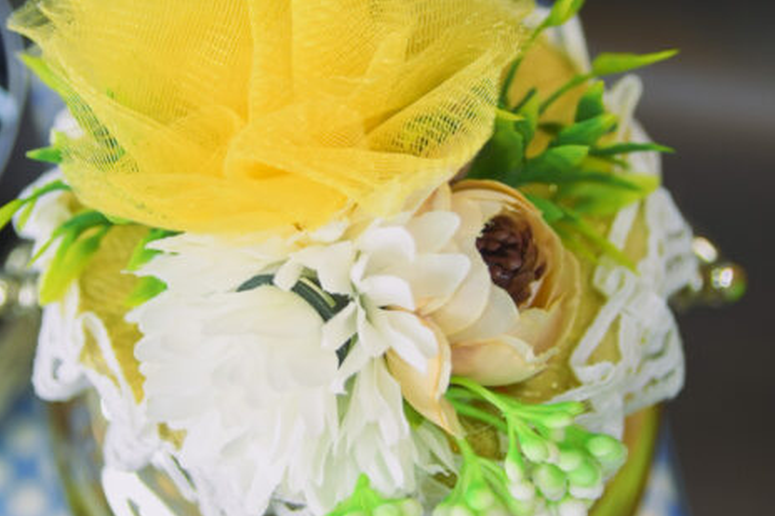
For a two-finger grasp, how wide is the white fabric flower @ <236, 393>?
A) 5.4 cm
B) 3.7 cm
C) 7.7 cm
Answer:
B
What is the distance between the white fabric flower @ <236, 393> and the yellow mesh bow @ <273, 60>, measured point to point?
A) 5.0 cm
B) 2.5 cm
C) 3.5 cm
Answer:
A
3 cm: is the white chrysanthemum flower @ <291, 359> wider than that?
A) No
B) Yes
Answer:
B
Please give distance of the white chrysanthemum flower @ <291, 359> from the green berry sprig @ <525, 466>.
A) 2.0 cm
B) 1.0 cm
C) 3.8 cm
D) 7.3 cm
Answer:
C
